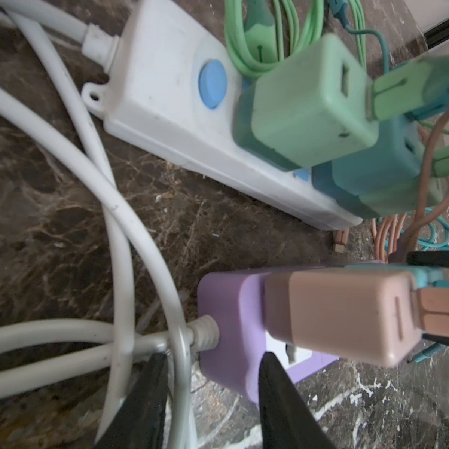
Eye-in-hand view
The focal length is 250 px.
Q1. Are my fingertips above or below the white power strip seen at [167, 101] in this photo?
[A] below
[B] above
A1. [A]

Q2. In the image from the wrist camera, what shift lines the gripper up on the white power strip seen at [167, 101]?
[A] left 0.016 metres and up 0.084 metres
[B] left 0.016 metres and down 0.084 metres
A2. [A]

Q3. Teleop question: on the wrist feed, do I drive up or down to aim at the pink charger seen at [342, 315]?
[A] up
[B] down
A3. [A]

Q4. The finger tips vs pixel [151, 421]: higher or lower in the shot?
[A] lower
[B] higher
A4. [B]

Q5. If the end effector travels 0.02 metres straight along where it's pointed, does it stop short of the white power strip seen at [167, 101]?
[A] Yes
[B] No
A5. [A]

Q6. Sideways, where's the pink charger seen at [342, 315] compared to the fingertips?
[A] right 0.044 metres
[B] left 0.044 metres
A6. [A]

